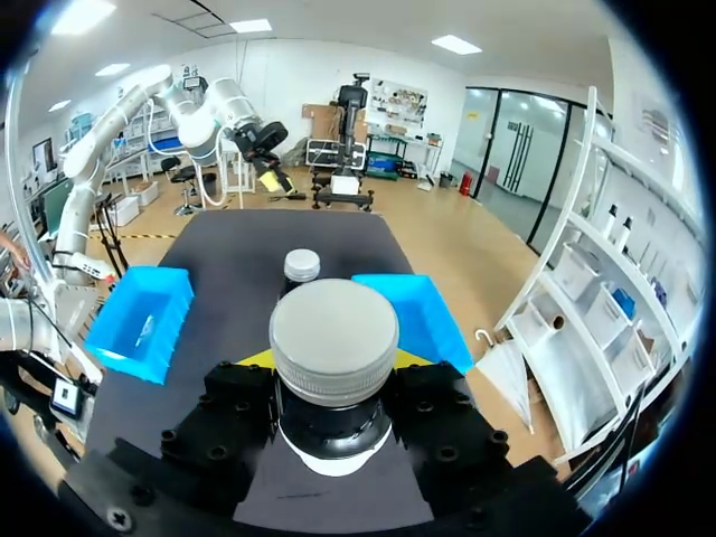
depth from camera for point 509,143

Around 111.3 in.

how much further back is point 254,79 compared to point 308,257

Depth difference is 105.1 in.

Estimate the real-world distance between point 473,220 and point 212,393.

Looks like 139.6 in.

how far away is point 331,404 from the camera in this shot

It's roughly 2.7 in from the lens.

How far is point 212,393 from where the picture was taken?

Close to 2.5 in.

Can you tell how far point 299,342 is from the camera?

Roughly 2.6 in.

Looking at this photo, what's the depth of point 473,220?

118.1 in.

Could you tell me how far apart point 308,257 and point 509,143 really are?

Best guess: 166.1 in.

